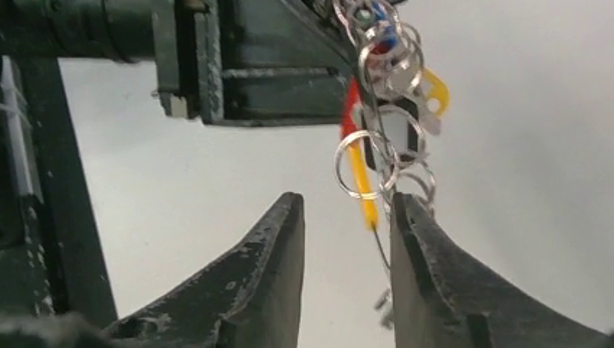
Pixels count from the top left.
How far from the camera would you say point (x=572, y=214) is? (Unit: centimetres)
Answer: ~46.5 centimetres
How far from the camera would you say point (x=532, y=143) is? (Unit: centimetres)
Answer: ~50.0 centimetres
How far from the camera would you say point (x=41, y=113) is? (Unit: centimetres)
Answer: ~56.2 centimetres
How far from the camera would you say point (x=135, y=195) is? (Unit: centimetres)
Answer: ~50.1 centimetres
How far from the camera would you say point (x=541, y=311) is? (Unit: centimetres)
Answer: ~8.0 centimetres
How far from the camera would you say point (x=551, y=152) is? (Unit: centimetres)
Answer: ~49.4 centimetres
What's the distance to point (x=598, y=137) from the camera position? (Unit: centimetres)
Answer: ~49.7 centimetres
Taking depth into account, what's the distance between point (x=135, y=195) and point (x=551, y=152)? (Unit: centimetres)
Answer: ~33.5 centimetres
